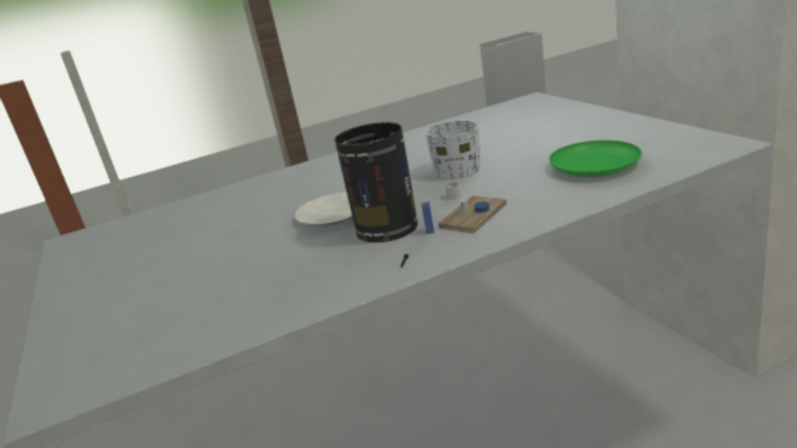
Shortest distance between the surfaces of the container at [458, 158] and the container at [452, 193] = 3 inches
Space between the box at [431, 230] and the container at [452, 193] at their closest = 5 inches
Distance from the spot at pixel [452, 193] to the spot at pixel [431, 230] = 6 inches
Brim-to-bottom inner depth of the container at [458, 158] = 4 inches
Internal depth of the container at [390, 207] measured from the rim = 8 inches
